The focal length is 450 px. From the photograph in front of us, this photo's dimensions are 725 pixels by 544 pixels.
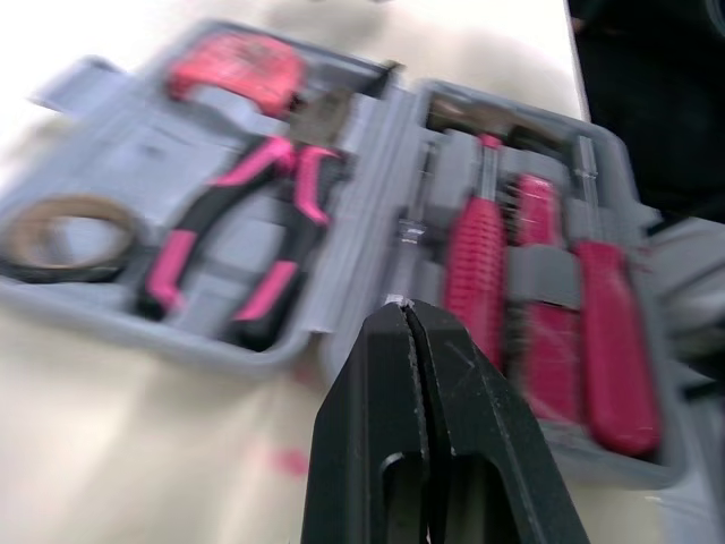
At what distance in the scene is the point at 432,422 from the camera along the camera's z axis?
0.199ft

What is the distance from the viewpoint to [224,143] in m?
0.196

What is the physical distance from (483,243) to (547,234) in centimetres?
3.3

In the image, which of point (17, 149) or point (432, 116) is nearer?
point (17, 149)

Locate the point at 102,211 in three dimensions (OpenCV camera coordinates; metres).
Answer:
(-0.095, -0.023, 0.159)

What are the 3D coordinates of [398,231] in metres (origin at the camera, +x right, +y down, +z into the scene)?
(0.013, -0.017, 0.178)

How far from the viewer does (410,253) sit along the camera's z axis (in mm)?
175

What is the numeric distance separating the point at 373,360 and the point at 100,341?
114mm

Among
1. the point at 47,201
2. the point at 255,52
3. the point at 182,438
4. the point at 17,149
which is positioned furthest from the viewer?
the point at 255,52

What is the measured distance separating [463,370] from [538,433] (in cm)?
1.3

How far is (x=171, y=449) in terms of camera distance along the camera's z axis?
0.126 m

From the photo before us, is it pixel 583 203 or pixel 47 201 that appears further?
pixel 583 203

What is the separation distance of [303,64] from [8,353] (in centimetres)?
19.1

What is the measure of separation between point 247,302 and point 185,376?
3.0cm

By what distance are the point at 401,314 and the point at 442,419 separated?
29 mm

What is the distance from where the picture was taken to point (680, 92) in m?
0.828

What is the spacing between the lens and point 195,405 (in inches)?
5.30

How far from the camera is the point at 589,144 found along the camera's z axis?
0.240 meters

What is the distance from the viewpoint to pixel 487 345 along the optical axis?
0.151 metres

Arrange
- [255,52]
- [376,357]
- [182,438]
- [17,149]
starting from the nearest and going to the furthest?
[376,357]
[182,438]
[17,149]
[255,52]

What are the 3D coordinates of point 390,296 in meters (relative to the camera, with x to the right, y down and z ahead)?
(0.008, 0.008, 0.159)

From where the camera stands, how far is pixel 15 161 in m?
0.182

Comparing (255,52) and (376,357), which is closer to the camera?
(376,357)
